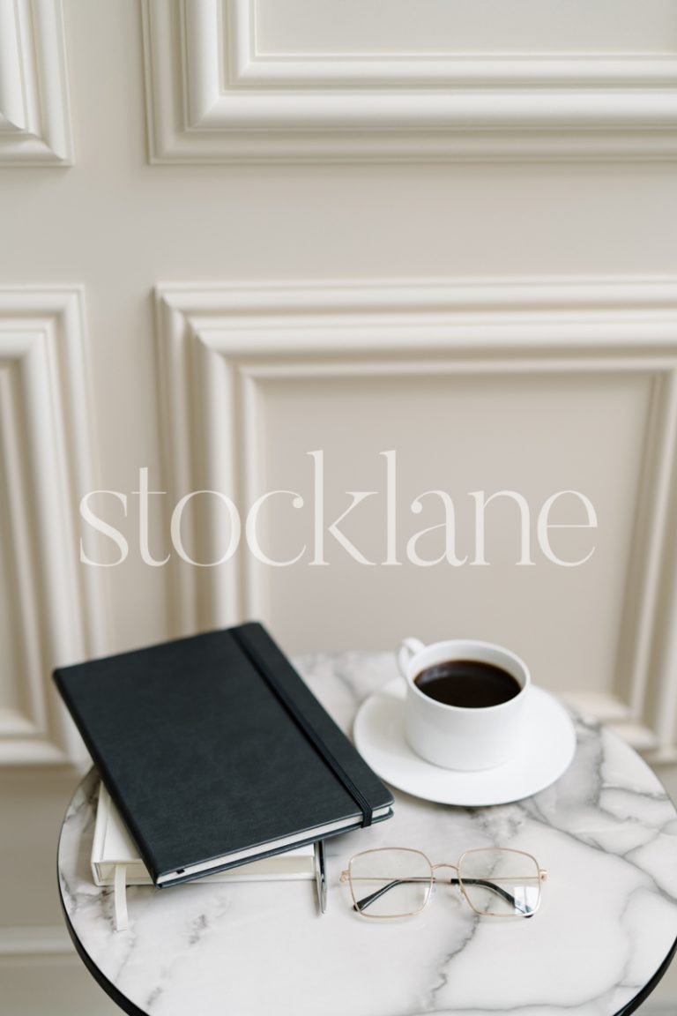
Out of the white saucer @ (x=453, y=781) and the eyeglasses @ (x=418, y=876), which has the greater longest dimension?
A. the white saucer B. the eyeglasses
A.
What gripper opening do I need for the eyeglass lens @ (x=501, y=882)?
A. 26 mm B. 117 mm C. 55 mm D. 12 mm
C.
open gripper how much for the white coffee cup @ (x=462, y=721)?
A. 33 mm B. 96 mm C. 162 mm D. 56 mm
B.
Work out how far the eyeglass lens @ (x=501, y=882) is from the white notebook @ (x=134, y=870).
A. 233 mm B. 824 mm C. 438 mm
A.
